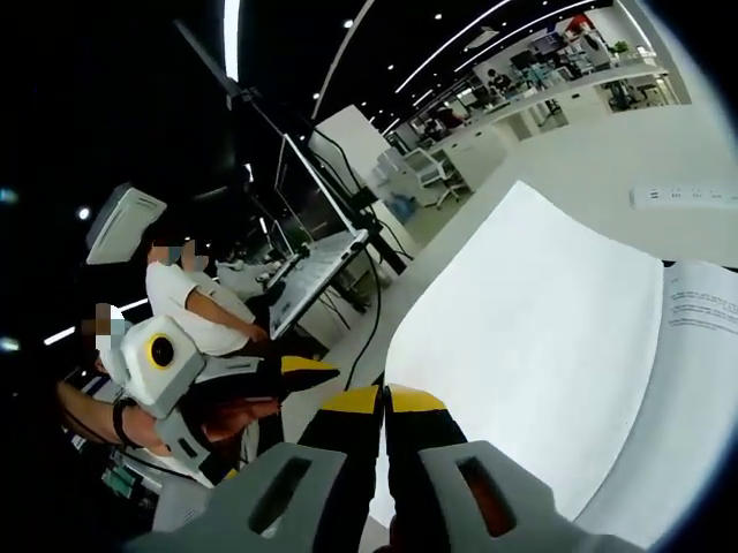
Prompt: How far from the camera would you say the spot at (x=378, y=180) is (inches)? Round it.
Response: About 159in

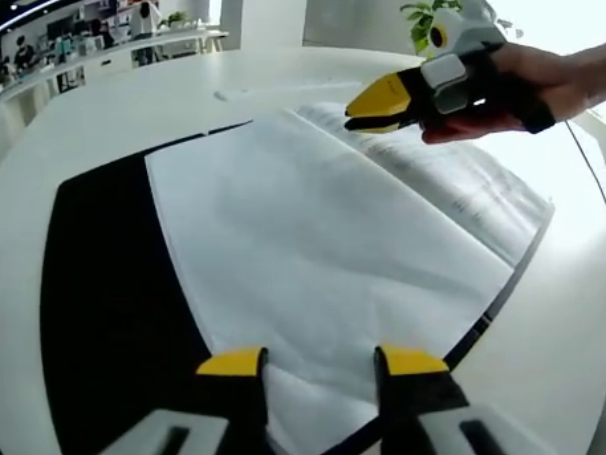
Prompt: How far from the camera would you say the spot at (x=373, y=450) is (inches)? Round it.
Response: About 4in

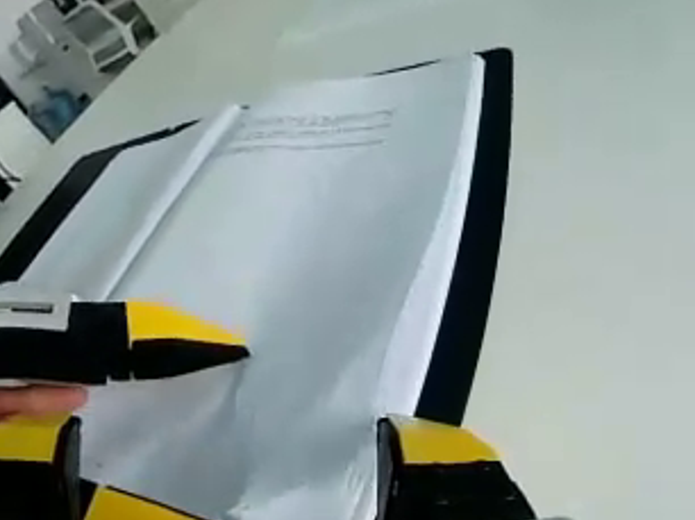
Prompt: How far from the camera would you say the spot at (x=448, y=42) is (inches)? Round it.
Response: About 12in

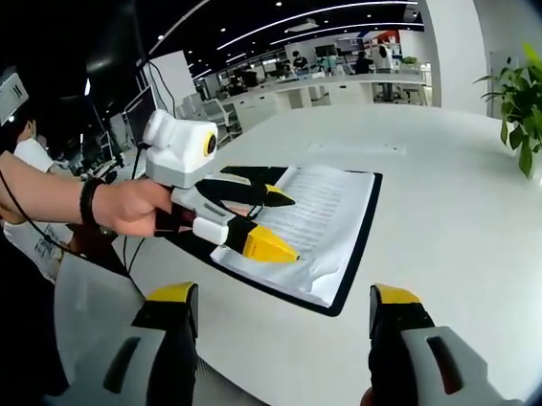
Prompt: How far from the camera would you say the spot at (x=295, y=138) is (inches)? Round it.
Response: About 28in

